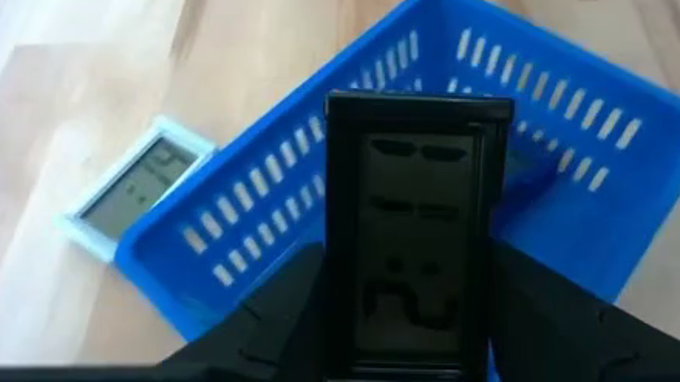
Tell me which of the black clock @ (418,266) and point (212,166) is more distant from the lens. Answer: Point (212,166).
Tell me which of point (306,70) and point (292,184) is more distant from the lens. Answer: Point (306,70).
Tell me which of point (402,88) and point (204,102) is more distant from the lens. Answer: Point (204,102).
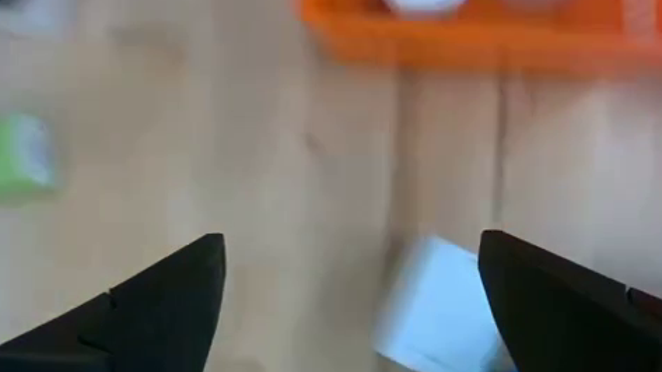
Tell me which of point (70,0) and point (94,312) is more distant from the lens. Answer: Point (70,0).
Tell me which of point (389,44) and point (97,130) is more distant from the lens. Answer: Point (97,130).
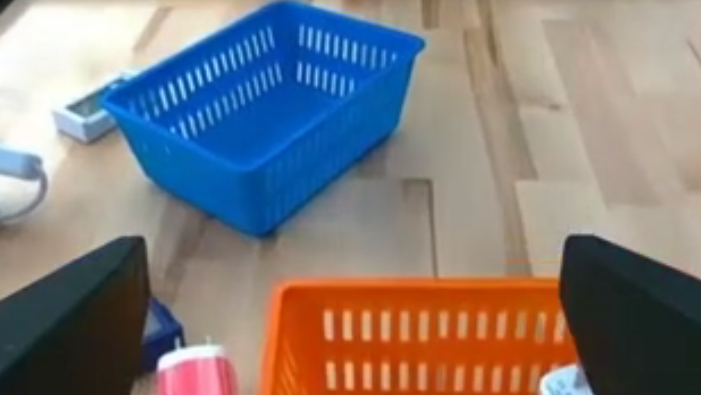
Tell me which of point (468,293) and point (525,180) is more distant from the lens. Answer: Point (525,180).
Tell me which of point (674,230) and point (452,368) is more distant from the lens. Answer: Point (674,230).
